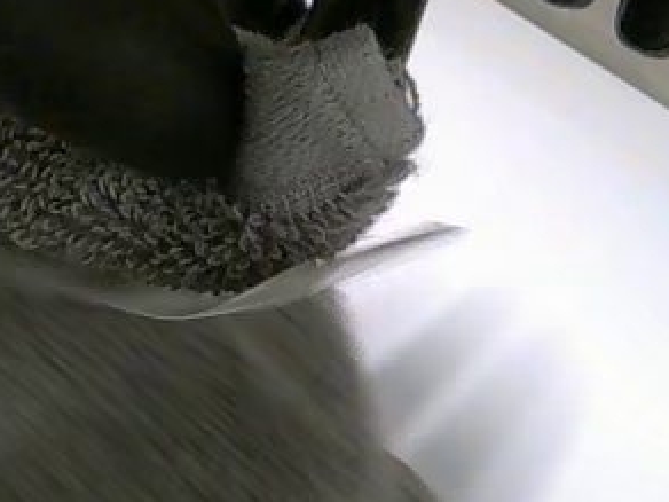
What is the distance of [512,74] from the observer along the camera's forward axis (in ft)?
1.872

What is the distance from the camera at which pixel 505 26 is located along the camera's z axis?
63.5 centimetres

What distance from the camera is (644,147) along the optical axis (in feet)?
1.856

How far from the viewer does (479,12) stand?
640mm
